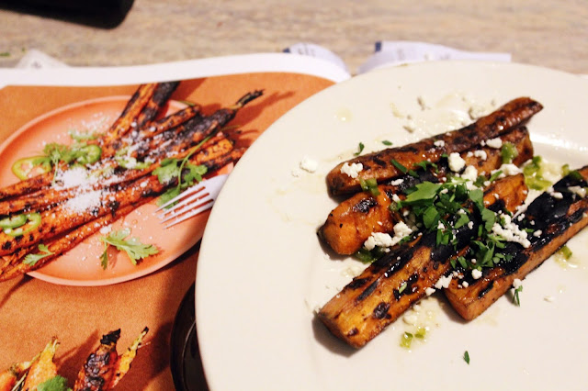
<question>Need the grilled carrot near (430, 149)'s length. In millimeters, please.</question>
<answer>115</answer>
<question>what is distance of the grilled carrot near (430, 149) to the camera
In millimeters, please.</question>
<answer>320</answer>
